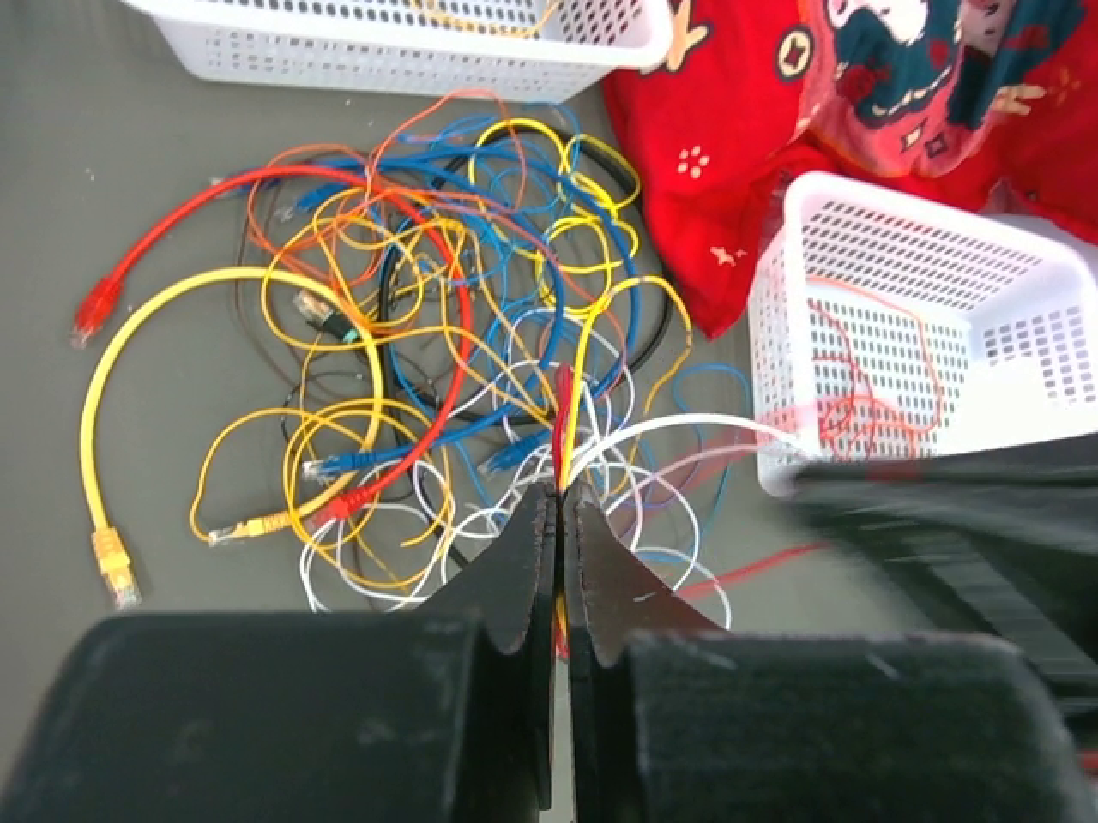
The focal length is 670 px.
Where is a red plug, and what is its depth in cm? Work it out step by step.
Pixel: (96, 307)
Edges: (72, 345), (116, 278)
Apparent span = sqrt((116 - 72)^2 + (345 - 278)^2) = 80 px
Physical span ≈ 4.5 cm
Distance from the camera = focal length * physical span / apparent span = 670 * 4.5 / 80 = 37.7 cm
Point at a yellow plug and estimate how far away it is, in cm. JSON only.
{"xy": [112, 556], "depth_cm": 34.9}
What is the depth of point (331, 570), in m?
0.399
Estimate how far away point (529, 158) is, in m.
0.504
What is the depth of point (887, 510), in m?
0.163
